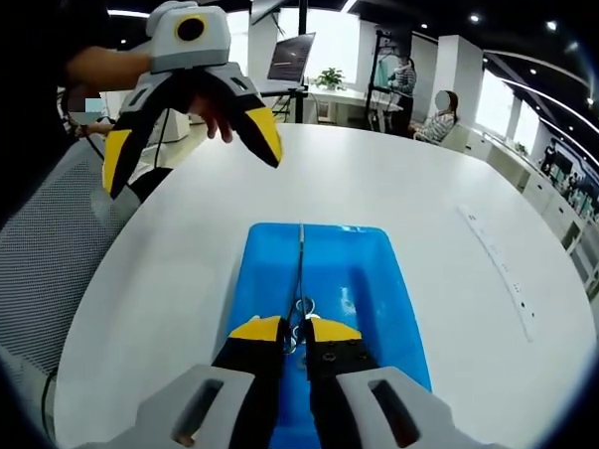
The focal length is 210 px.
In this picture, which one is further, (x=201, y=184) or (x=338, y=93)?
(x=338, y=93)

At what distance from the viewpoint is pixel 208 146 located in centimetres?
47.4

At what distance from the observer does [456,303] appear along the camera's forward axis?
17.7cm

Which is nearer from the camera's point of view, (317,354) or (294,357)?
(317,354)

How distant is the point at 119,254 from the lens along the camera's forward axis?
0.197 m

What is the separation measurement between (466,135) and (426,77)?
1.403 meters

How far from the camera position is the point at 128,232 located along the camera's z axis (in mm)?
229

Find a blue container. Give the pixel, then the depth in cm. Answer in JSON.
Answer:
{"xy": [375, 280], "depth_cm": 17.9}

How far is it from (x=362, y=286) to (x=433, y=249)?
0.433ft

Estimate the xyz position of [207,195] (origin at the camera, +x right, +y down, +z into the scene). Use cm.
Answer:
(-14.4, -4.6, 30.5)

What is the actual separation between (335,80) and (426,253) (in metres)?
3.094

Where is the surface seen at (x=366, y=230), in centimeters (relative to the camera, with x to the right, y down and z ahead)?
(6.1, 0.6, 18.5)

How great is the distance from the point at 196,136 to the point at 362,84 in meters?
3.164

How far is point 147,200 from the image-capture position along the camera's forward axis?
0.952 feet

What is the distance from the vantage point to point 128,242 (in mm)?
215

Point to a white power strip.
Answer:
(500, 269)

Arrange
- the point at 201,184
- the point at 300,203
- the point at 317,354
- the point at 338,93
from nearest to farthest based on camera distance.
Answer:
the point at 317,354 → the point at 300,203 → the point at 201,184 → the point at 338,93

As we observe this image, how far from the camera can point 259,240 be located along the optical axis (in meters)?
0.181

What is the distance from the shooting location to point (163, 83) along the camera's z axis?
0.391 ft
